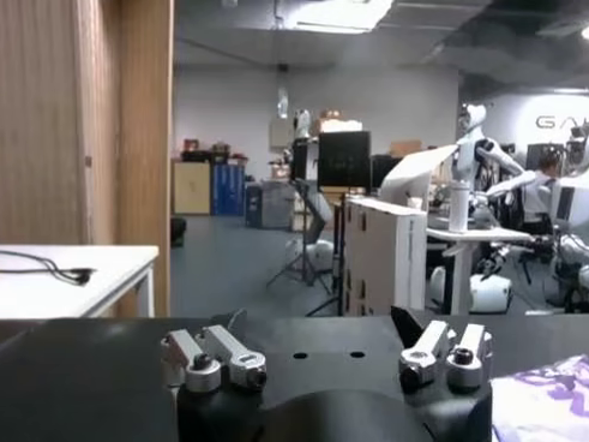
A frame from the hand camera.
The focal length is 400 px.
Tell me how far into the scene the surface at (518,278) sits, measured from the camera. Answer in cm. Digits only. 361.8
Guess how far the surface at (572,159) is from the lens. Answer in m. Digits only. 1.862
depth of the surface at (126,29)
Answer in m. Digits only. 2.096
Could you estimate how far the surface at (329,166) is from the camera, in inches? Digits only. 91.3
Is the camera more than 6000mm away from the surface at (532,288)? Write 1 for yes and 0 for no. 0
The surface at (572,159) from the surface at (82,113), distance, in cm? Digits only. 228.7
